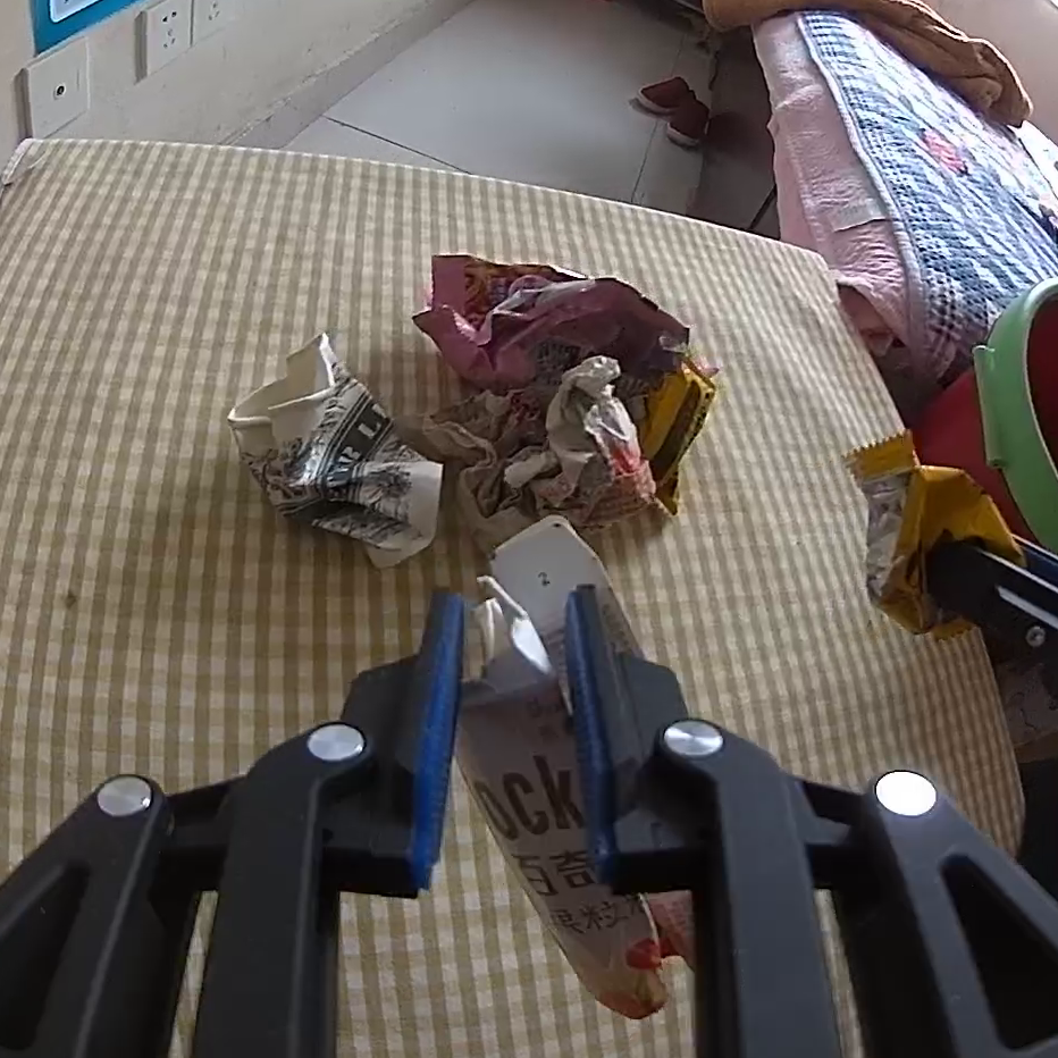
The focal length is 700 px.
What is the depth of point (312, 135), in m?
1.14
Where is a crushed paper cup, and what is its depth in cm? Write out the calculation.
Location: (317, 441)
Opposite edges: (285, 514), (391, 422)
Apparent size = sqrt((391 - 285)^2 + (514 - 422)^2) = 140 px
Actual size ≈ 5.4 cm
Distance = focal length * actual size / apparent size = 700 * 5.4 / 140 = 27.0 cm
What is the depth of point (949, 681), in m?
0.31
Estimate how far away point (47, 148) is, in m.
0.32
